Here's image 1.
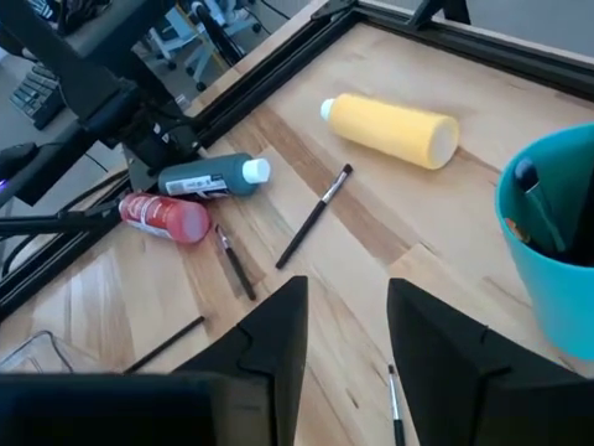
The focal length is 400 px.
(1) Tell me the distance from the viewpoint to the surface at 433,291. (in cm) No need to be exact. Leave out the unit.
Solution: 31
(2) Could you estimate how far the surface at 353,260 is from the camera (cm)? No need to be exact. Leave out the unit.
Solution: 37
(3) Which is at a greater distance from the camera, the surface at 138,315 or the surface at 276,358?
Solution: surface at 138,315
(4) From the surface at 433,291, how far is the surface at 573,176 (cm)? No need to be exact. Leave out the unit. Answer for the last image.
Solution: 14
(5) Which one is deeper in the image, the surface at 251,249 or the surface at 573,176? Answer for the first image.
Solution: surface at 251,249
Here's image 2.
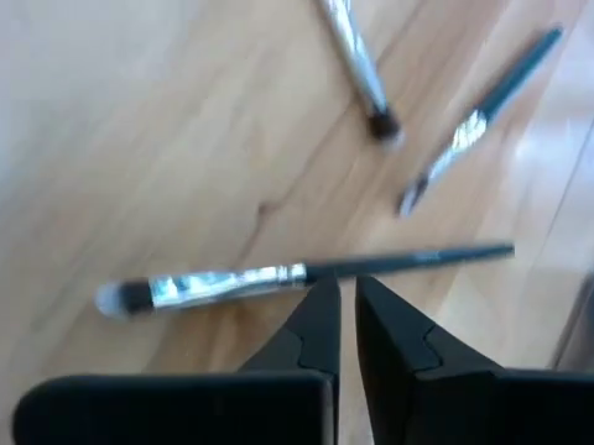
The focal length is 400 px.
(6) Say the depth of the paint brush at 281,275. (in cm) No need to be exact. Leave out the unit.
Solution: 11
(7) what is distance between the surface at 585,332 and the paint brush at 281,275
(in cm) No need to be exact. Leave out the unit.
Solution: 18
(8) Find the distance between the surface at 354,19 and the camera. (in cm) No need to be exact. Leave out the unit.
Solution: 13
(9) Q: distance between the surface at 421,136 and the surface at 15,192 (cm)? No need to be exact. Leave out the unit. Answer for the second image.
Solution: 12
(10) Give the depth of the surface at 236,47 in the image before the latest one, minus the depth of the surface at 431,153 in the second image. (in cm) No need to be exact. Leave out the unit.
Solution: 124
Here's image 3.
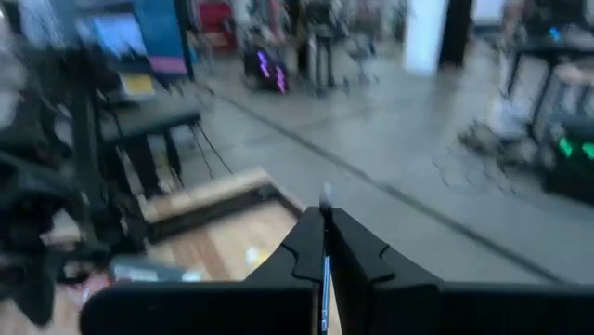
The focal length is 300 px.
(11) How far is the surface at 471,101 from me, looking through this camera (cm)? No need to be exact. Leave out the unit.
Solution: 440
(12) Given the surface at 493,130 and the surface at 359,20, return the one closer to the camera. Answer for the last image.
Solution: surface at 493,130
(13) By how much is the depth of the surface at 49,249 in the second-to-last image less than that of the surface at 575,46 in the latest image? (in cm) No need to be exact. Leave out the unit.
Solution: 238
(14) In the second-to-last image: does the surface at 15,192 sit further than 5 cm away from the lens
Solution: yes
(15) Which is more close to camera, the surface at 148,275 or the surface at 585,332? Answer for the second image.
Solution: surface at 148,275
